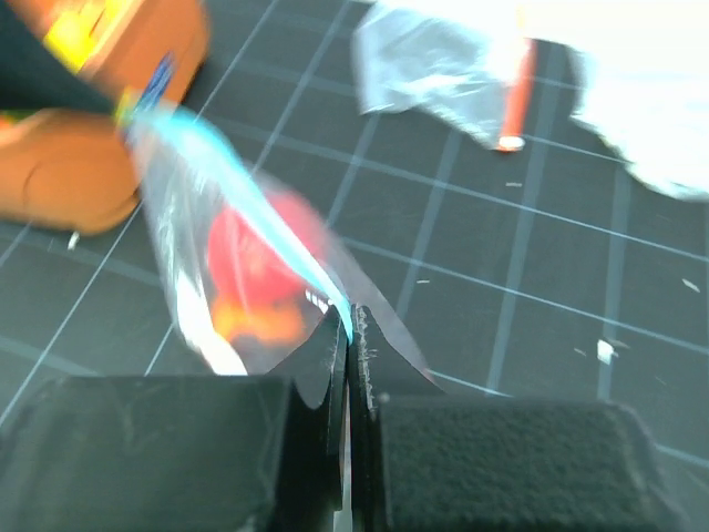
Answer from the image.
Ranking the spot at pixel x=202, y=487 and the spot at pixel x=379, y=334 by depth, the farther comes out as the spot at pixel x=379, y=334.
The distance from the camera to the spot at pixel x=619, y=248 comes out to 47.9 cm.
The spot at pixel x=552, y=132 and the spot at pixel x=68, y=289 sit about 58.7 cm from each other.
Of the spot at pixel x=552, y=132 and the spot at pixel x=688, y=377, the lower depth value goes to the spot at pixel x=688, y=377.
